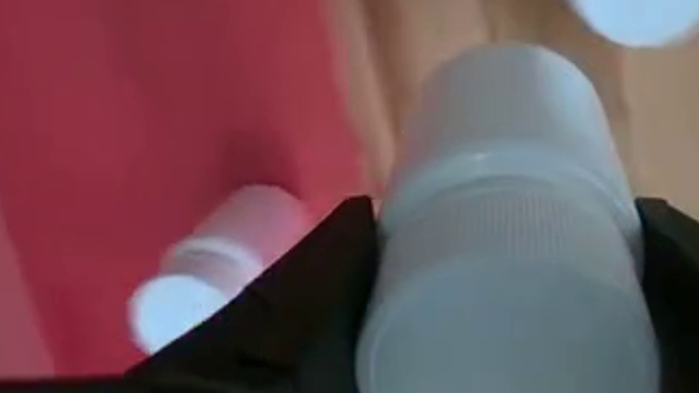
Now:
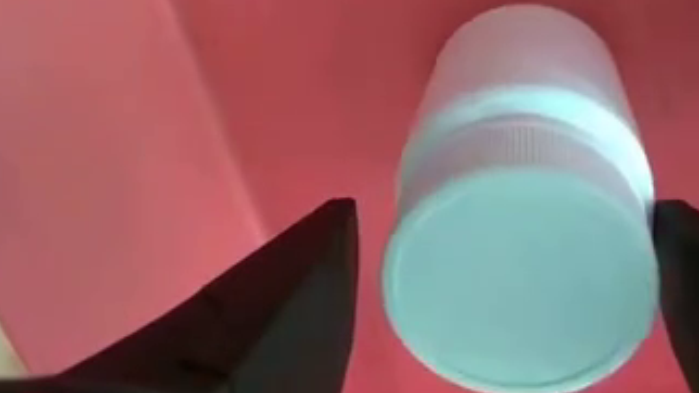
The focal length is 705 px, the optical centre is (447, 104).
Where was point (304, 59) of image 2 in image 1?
[36, 178]
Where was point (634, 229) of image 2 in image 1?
moved
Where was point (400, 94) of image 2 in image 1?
[83, 202]
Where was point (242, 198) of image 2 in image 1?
[5, 248]
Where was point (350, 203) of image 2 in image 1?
on the gripper
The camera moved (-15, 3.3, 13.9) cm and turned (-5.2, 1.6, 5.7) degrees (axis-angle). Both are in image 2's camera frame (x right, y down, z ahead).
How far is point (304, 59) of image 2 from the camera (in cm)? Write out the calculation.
In image 1: (36, 178)
Lens distortion: small
Without the rotation = (36, 178) rotated by (5.2, -1.6, -5.7) degrees = (19, 156)
Parallax in x = 19 - 304 = -285 px
Pixels from centre = 19 - 447 = -428 px
Depth = (focal length × move right - pixels from centre × move ahead) / parallax = (705 × (-15) - (-428) × 13.9) / (-285) = (-10575 - (-5949.2)) / (-285) = -4625.8 / (-285) = 16.2 cm
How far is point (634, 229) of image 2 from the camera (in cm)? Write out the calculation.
In image 1: it moved, so can't triangulate
Estimated depth ≈ 8.6 cm
